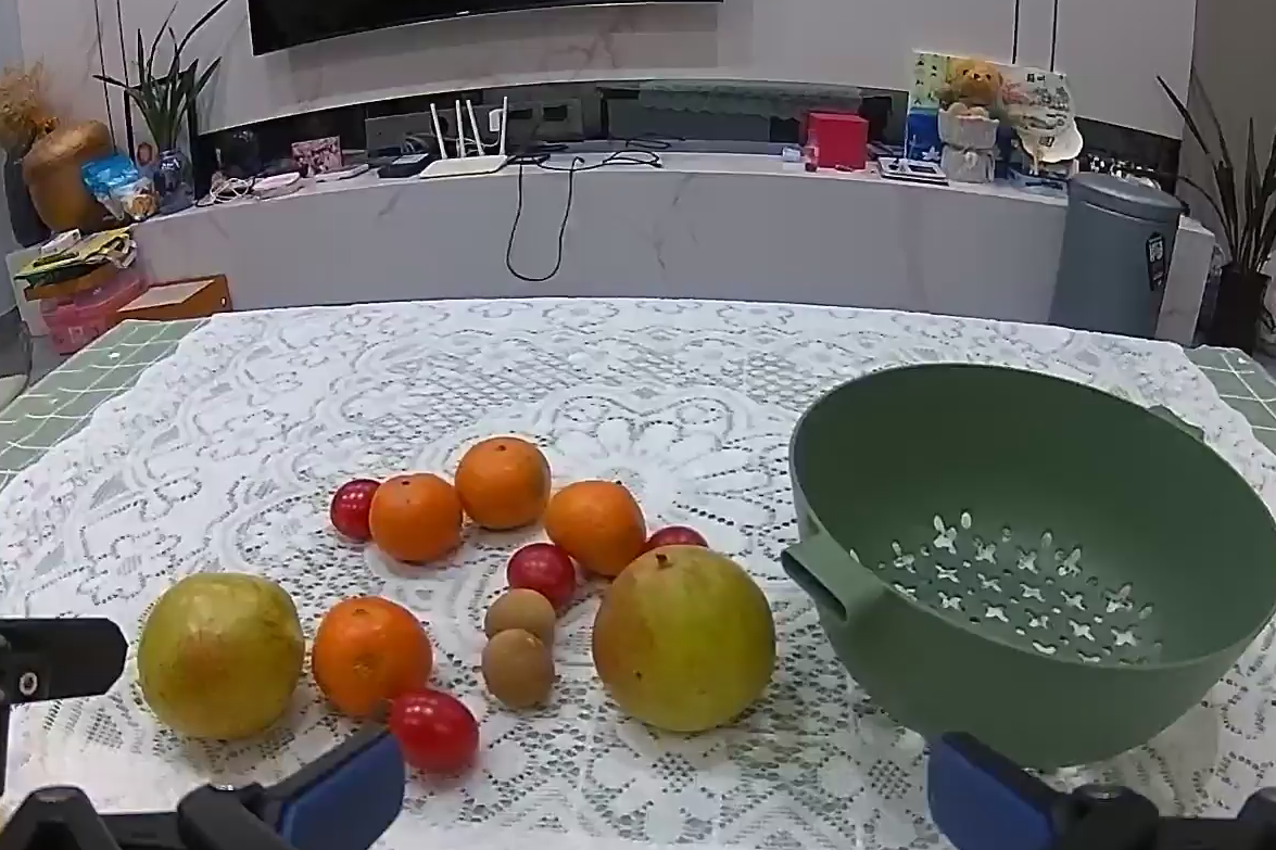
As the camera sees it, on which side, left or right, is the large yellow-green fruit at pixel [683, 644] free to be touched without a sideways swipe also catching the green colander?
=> left
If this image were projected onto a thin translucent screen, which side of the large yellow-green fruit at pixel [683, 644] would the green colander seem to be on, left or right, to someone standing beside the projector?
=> right
